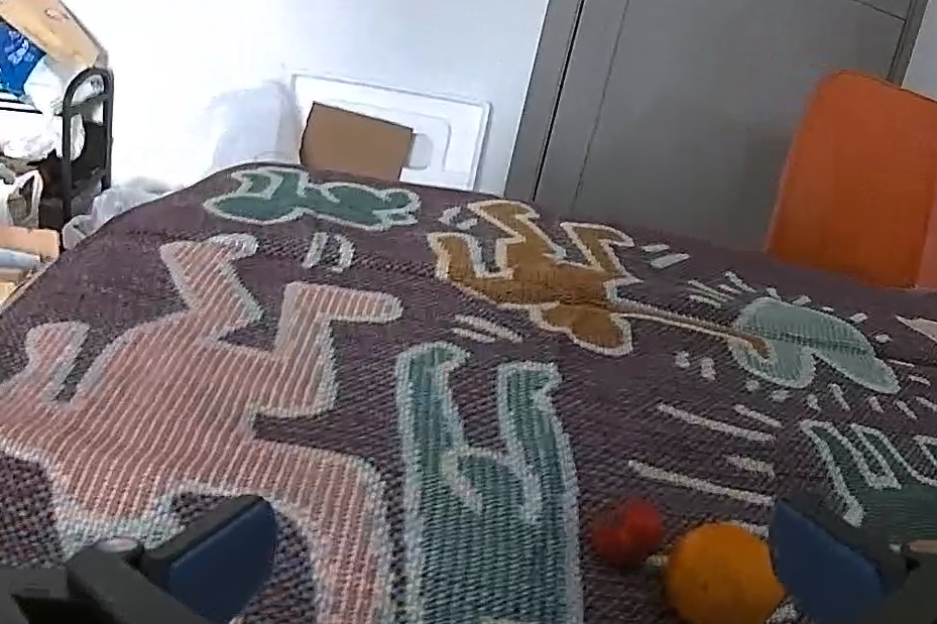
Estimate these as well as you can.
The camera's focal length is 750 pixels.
The camera depth at the orange bag seen at (x=32, y=6) is 133 cm.
